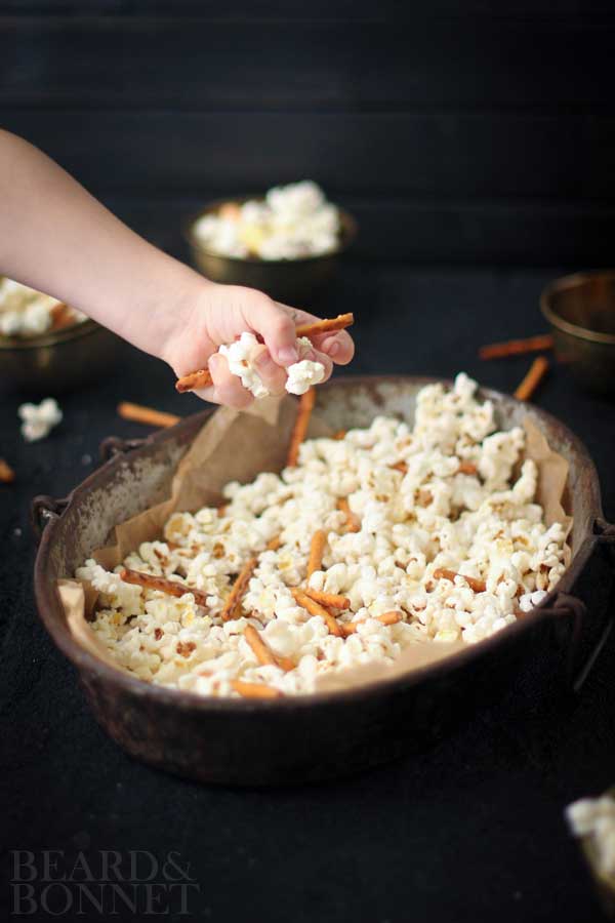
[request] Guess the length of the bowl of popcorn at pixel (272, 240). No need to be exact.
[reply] Roughly 4 inches
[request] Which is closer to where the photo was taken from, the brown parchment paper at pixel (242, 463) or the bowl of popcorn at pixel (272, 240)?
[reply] The brown parchment paper
